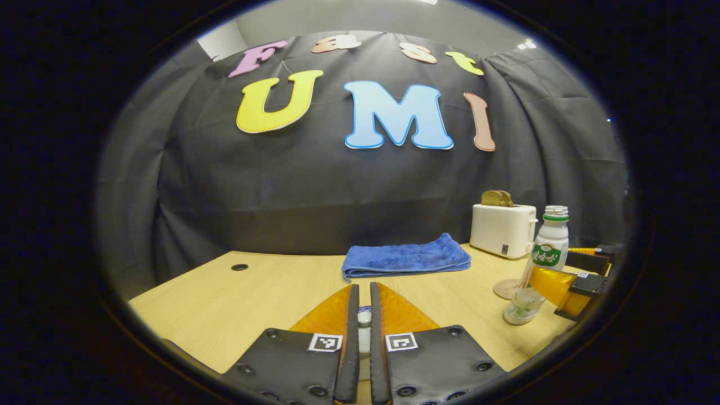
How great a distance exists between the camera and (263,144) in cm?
51.8

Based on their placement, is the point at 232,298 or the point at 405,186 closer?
the point at 232,298

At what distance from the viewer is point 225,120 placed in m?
0.487

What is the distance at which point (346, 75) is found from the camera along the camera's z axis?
531 mm

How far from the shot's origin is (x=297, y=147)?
0.530 metres

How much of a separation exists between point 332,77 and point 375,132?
1.118 ft

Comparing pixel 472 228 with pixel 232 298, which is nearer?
pixel 232 298

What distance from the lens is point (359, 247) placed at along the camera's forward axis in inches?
22.07

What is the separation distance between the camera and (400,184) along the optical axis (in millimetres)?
555

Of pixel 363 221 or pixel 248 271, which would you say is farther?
pixel 363 221

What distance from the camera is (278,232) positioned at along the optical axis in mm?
554

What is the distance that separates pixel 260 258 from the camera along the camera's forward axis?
52.7 cm

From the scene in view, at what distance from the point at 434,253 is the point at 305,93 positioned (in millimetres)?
752

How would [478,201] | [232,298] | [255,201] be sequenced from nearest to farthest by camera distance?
1. [232,298]
2. [255,201]
3. [478,201]

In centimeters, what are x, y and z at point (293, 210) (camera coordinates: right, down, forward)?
(-20.7, 1.1, 54.3)

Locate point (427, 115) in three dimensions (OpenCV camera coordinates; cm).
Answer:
(24.7, -38.0, 54.2)

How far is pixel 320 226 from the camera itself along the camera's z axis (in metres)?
0.557

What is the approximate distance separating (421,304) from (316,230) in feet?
1.306

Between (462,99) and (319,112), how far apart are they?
0.609m

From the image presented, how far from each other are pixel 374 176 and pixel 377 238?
0.226m

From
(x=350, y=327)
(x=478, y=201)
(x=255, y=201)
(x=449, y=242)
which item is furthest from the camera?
(x=478, y=201)

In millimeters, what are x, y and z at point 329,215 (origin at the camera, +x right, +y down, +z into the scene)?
(-92, 27, 553)

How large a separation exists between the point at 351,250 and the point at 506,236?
0.478m
